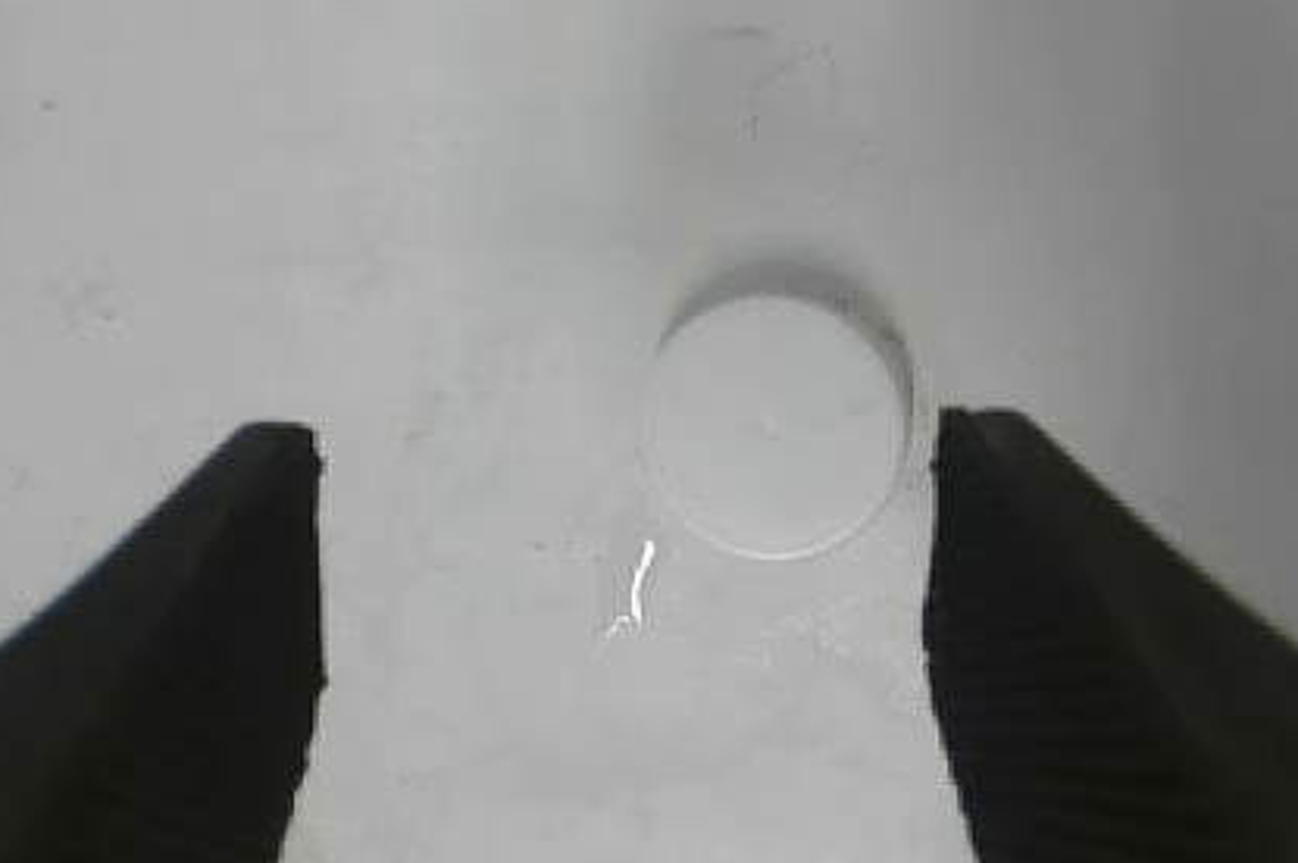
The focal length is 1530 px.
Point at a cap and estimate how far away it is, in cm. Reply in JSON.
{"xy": [783, 423], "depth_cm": 22.3}
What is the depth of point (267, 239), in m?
0.247
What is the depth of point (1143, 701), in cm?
8.0
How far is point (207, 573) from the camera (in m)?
0.093
